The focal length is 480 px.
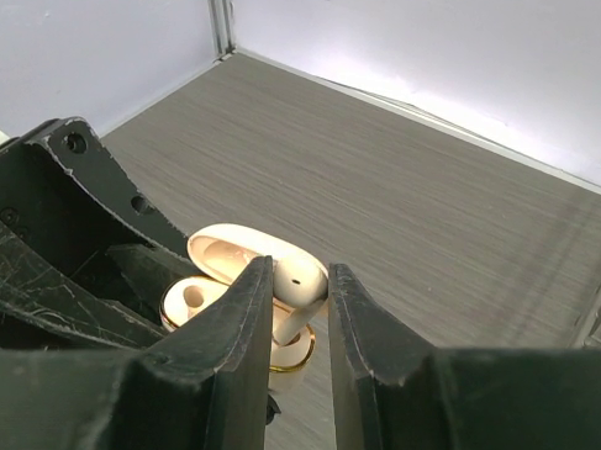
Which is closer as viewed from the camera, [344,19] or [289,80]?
[344,19]

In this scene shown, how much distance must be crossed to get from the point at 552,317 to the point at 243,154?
1.432 ft

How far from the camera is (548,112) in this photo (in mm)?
634

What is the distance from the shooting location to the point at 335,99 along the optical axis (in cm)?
76.9

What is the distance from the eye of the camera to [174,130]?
0.73m

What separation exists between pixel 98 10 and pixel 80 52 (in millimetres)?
66

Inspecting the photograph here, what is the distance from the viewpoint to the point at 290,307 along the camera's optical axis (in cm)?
14.7

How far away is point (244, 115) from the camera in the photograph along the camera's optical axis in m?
0.75

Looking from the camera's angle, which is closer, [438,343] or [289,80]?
[438,343]

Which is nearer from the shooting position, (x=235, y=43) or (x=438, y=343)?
(x=438, y=343)

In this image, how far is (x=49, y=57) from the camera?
0.67m

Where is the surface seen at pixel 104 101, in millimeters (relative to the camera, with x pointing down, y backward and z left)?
(-198, -775, 315)

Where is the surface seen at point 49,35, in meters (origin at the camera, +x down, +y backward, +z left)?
(-0.261, -0.659, 0.344)

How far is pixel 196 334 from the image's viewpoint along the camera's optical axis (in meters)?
0.09

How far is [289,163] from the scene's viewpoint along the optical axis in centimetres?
66.9

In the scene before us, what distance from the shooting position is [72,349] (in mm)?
154

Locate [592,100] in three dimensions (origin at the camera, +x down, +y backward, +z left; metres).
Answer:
(-0.155, -0.588, -0.364)

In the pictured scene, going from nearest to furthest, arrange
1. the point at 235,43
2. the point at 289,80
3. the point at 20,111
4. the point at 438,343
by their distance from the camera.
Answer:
the point at 438,343 → the point at 20,111 → the point at 289,80 → the point at 235,43

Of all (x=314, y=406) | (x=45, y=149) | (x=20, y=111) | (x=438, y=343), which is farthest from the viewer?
(x=20, y=111)

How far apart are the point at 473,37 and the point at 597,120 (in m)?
0.19

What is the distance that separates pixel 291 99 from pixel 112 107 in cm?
29.6

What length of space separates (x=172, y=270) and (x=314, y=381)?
12.53 inches

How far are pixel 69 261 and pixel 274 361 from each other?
90 mm
